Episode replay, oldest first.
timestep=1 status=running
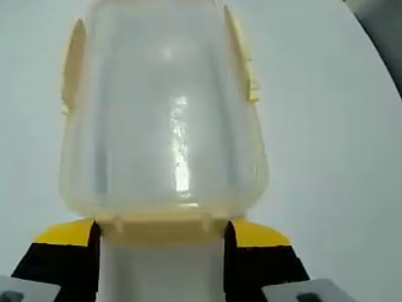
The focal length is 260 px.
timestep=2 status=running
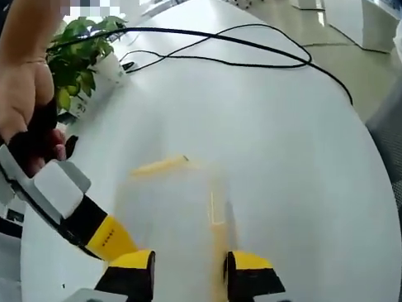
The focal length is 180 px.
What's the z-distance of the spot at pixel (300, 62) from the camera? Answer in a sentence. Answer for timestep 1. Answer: Measured from the camera, the spot at pixel (300, 62) is 24.0 centimeters away.
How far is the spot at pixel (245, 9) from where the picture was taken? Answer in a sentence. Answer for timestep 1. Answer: The spot at pixel (245, 9) is at a depth of 26.2 centimeters.
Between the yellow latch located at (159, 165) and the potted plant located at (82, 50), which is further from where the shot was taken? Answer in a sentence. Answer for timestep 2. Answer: Seen from the camera, of the potted plant located at (82, 50) and the yellow latch located at (159, 165) the further one is the potted plant.
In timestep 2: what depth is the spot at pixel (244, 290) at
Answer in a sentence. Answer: The spot at pixel (244, 290) appears at a camera distance of 5.6 centimeters.
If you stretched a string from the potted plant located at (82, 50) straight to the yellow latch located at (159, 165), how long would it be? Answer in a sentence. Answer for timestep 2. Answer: In the real scene, the potted plant located at (82, 50) and the yellow latch located at (159, 165) are separated by 40.0 centimeters, point to point.
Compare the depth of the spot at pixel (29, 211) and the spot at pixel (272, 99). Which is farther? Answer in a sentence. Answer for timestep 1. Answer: In terms of distance to the camera, between the spot at pixel (29, 211) and the spot at pixel (272, 99) the larger belongs to the spot at pixel (272, 99).
